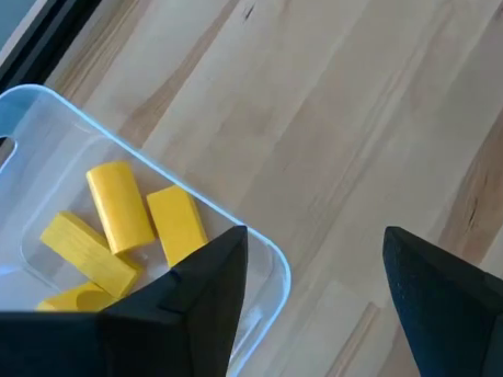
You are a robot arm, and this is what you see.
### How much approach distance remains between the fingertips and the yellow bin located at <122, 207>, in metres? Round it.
0.13 metres

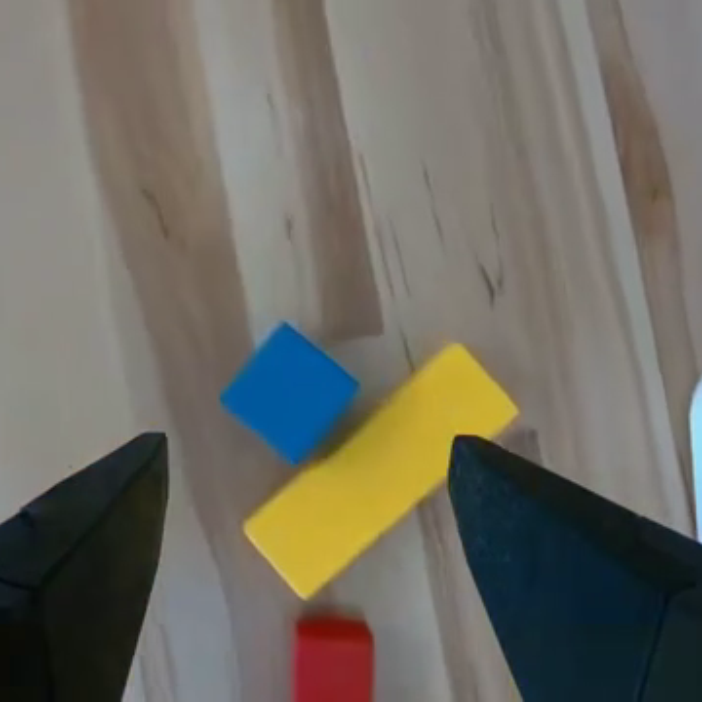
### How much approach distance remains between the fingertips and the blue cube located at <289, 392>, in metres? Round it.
0.08 metres

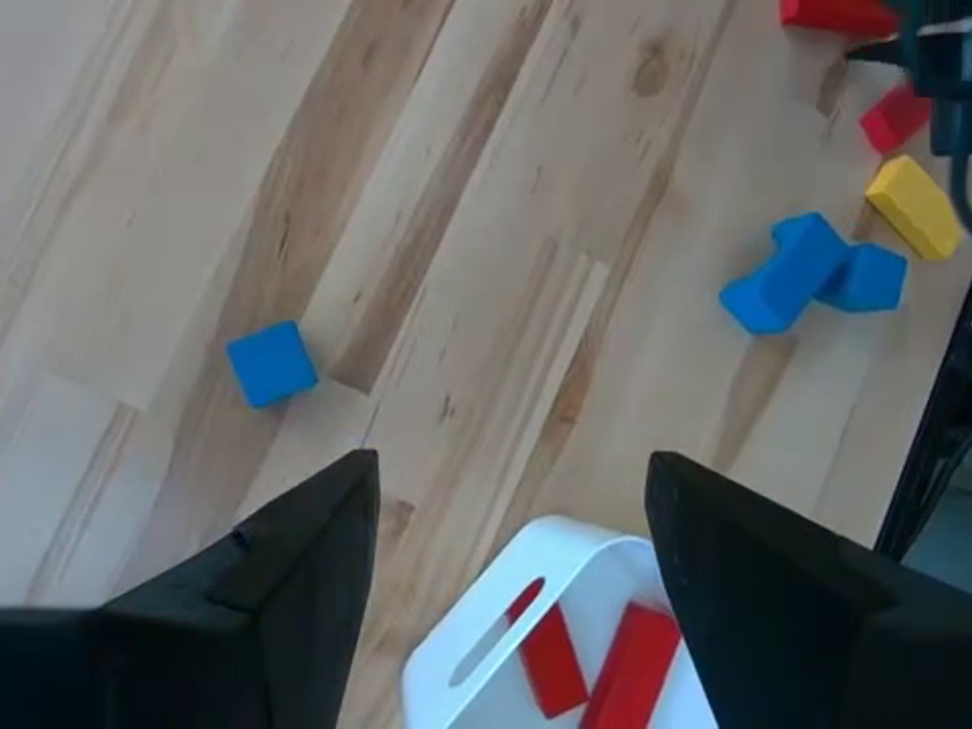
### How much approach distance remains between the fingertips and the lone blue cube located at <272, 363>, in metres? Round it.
0.17 metres

